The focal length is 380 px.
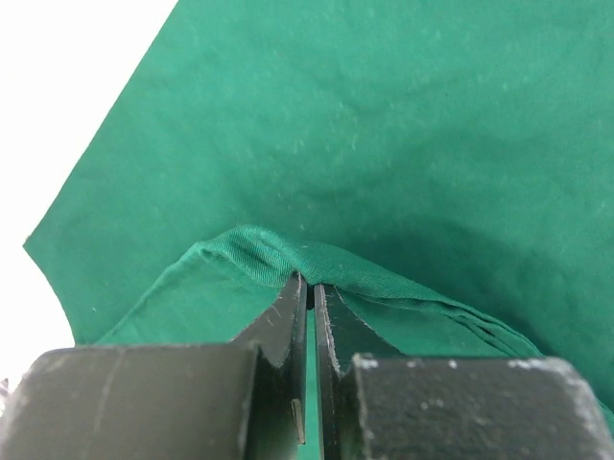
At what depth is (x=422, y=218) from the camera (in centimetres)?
23.5

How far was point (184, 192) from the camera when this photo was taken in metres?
0.316

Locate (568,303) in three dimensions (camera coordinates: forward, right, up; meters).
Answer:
(0.211, 0.144, -0.038)

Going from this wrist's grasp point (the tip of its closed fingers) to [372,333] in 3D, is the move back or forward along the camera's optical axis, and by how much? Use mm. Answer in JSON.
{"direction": "back", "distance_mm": 62}

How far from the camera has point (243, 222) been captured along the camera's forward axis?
0.295 metres

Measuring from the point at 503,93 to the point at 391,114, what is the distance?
0.061 meters

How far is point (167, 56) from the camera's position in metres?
0.292

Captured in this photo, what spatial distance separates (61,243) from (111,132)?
0.517 feet

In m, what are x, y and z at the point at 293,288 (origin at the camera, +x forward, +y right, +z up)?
(0.122, -0.007, -0.017)

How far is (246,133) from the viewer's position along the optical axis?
27.6 centimetres

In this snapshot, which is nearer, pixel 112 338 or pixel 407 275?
pixel 407 275

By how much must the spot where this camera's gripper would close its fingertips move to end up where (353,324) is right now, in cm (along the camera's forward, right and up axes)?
(-5.7, 1.1, -0.4)

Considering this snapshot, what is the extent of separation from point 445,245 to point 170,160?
0.229 meters

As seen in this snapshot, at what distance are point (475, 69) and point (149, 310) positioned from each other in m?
0.317

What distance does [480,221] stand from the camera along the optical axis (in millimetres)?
222

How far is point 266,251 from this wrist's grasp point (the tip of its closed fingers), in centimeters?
2.2

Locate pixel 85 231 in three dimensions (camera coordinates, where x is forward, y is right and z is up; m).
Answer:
(0.388, -0.237, 0.005)

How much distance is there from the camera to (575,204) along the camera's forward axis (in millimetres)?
199

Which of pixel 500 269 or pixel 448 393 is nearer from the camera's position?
pixel 448 393

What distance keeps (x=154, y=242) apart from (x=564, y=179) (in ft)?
1.042

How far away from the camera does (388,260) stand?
0.250 meters

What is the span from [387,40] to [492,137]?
8.3 cm

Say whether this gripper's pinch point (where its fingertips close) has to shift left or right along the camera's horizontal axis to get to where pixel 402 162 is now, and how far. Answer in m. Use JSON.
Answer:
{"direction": "right", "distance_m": 0.055}

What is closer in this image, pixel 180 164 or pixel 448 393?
pixel 448 393

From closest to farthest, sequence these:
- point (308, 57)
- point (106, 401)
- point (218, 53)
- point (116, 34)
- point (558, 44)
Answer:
1. point (106, 401)
2. point (558, 44)
3. point (308, 57)
4. point (218, 53)
5. point (116, 34)

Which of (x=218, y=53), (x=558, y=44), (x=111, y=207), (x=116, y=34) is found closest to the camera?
(x=558, y=44)

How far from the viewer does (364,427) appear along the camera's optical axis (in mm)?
32
